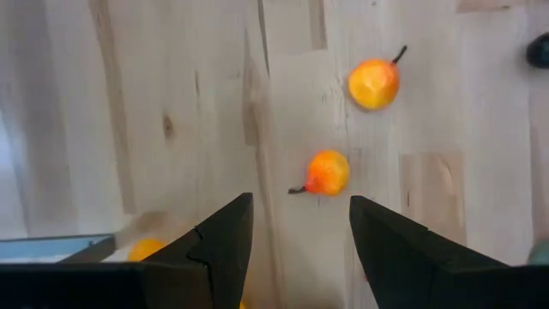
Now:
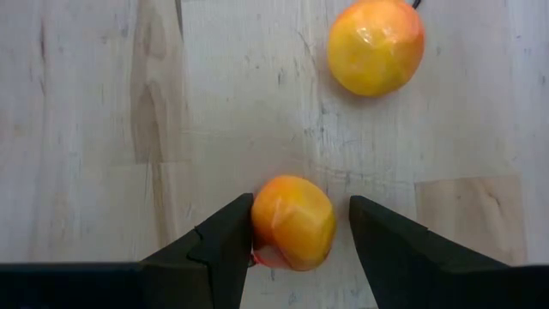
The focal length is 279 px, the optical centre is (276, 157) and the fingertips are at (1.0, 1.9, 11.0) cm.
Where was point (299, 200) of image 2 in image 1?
[333, 162]
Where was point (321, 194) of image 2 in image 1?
[344, 160]
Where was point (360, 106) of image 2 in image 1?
[368, 112]
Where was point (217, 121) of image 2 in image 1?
[289, 122]
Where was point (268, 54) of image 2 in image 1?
[316, 85]
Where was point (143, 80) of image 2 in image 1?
[249, 100]
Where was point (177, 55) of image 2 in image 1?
[266, 86]
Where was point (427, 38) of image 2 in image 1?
[402, 79]
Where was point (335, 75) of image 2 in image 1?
[353, 97]
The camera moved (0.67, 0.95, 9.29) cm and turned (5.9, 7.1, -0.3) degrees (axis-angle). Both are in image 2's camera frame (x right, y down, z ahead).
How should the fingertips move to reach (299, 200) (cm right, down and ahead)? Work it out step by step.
In image 1: (333, 162)
Lens distortion: small
With the camera's turn undone = (333, 162) rotated by (-5.9, -7.1, 0.3) degrees = (298, 191)
Disparity in y = 191 - 200 = -9 px, too small to triangulate
Estimated depth ~ 8.5 cm
Right of the camera = (x - centre x) * depth / focal length = (299 - 276) * 8.5 / 279 = 0.7 cm
Down from the camera = (y - centre y) * depth / focal length = (200 - 157) * 8.5 / 279 = 1.3 cm
From the fingertips = (right, down, depth) - fingertips = (0.7, 1.3, 8.5) - (1.0, 1.9, 11.0) = (-0.3, -0.6, -2.5) cm
Between the fingers? maybe
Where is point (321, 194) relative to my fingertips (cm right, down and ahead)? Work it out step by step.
In image 1: (344, 160)
Lens distortion: small
With the camera's turn undone = (344, 160) rotated by (-5.9, -7.1, 0.3) degrees = (308, 189)
Disparity in x = 308 - 321 = -13 px
Pixels from centre = 308 - 276 = 32 px
Depth = (focal length * move right - pixels from centre * move ahead) / disparity = (279 * 0.67 - 32 * 9.29) / (-13) = (186.93 - 297.28) / (-13) = -110.35 / (-13) = 8.5 cm
Right of the camera = (x - centre x) * depth / focal length = (321 - 276) * 8.5 / 279 = 1.4 cm
Down from the camera = (y - centre y) * depth / focal length = (194 - 157) * 8.5 / 279 = 1.1 cm
From the fingertips = (right, down, depth) - fingertips = (1.4, 1.1, 8.5) - (1.0, 1.9, 11.0) = (0.4, -0.8, -2.5) cm
Between the fingers? maybe
